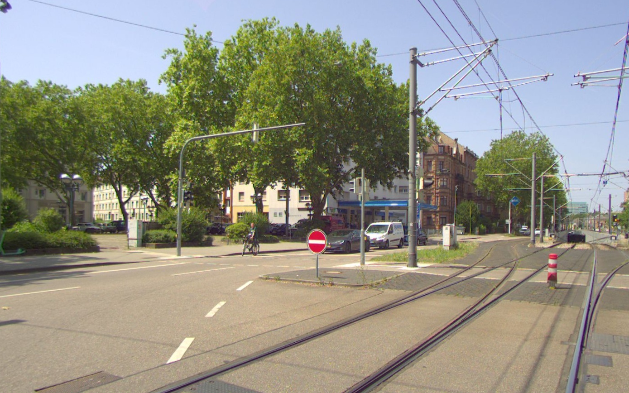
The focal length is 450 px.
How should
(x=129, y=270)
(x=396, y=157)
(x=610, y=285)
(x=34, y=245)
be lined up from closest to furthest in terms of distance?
(x=610, y=285) → (x=129, y=270) → (x=34, y=245) → (x=396, y=157)

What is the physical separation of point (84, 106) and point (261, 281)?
49.9 metres

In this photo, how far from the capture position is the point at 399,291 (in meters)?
9.30

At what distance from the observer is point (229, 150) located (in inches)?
1874

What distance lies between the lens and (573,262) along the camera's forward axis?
16654 millimetres

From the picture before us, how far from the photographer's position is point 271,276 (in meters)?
11.6

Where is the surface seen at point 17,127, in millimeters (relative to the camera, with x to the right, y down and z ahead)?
(-30403, -6747, 45991)

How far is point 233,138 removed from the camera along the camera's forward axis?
44.9 metres

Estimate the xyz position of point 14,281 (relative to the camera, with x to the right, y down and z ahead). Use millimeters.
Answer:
(-7567, 2066, 11103)

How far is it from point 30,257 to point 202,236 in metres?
13.0

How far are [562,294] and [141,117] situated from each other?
52.3 metres

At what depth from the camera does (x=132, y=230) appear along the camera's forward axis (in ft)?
85.3

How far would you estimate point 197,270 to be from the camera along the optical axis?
531 inches

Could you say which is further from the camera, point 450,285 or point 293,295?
point 450,285

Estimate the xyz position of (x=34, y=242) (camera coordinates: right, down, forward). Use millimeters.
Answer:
(-12712, 1991, 20116)

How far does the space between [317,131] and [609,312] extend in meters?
31.3

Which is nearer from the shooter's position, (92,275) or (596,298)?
(596,298)

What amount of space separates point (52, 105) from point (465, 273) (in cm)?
5069

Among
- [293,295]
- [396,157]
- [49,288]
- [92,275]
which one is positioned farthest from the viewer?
[396,157]

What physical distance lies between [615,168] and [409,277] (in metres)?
35.7

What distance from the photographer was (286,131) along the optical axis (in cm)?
3975

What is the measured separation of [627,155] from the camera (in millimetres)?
37953
